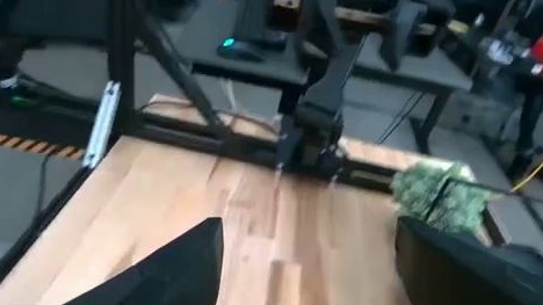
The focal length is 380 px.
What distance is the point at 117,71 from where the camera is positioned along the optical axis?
66.9 cm

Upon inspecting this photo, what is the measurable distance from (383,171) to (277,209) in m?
0.271

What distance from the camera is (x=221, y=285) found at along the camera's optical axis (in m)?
0.502

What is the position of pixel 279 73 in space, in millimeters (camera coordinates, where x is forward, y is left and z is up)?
(972, -20, 201)

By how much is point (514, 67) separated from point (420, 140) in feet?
2.334

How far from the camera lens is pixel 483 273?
0.068 metres

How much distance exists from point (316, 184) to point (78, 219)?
0.413 meters

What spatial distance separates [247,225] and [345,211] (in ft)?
0.622

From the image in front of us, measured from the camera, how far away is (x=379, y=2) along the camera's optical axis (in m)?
0.371

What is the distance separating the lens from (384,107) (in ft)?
9.825

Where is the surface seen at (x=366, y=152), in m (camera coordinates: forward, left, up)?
(0.841, -0.213, -0.001)

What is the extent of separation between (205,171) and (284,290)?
0.281 m

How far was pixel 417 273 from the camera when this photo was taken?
9.0cm

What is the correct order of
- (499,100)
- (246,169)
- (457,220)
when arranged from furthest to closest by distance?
(499,100)
(246,169)
(457,220)

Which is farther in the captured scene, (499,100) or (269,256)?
(499,100)

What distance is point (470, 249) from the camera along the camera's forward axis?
7.9 centimetres

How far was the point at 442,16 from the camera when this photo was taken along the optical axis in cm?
38.8

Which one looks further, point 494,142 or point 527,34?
point 494,142

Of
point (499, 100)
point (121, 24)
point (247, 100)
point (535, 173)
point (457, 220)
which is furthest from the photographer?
point (499, 100)

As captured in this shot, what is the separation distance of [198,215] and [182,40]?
1.985 ft

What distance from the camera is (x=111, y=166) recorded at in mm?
658

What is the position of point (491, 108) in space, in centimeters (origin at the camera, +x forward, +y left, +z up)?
(317.3, -188.1, 37.6)

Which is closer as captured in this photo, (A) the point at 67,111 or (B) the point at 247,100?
(A) the point at 67,111
